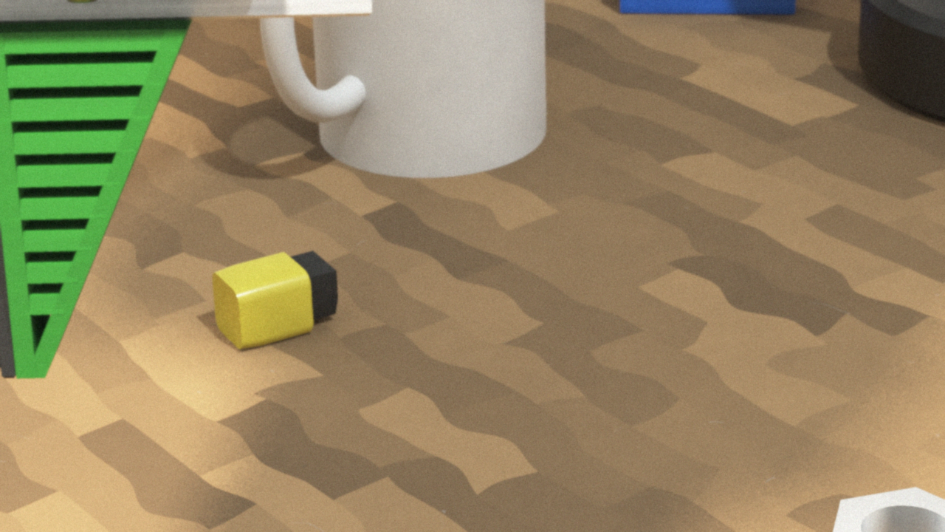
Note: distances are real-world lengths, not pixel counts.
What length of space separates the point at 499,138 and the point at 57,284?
0.41m

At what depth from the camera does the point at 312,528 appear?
21.99 inches

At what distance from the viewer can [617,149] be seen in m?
0.75

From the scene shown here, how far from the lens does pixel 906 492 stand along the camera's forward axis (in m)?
0.53

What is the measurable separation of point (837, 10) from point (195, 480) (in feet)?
1.24

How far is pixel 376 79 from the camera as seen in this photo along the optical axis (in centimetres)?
72.6

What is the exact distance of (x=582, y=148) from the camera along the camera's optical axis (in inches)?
29.70

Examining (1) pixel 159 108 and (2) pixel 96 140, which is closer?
(2) pixel 96 140

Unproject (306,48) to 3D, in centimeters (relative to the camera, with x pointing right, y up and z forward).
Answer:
(-6.0, 7.8, 84.1)

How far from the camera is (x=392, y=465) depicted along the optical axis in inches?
22.96

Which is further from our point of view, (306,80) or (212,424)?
(306,80)

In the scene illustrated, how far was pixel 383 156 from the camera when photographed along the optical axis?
0.74m

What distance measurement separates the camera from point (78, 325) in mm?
655

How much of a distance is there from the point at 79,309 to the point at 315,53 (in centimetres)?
13.3

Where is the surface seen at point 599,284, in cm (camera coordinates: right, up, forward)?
(3.6, -0.5, 66.8)

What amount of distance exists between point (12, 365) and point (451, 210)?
0.38 metres

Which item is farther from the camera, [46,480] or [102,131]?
[46,480]
